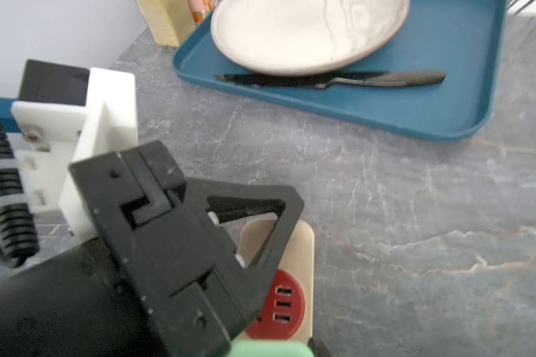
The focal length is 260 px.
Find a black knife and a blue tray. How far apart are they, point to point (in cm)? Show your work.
Black knife: pixel (351, 78), depth ≈ 23.8 cm
Blue tray: pixel (448, 36), depth ≈ 24.9 cm
Gap in the image plane ≈ 10.7 cm
Depth gap = 24.9 - 23.8 = 1.1 cm
Straight-line distance = sqrt(gap in the image plane^2 + depth gap^2) = sqrt(10.7^2 + 1.1^2) = 10.8 cm
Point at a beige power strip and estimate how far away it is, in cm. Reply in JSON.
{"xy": [298, 258], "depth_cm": 14.8}
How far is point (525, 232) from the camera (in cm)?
16.3
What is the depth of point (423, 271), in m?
0.162
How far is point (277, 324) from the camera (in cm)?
13.1
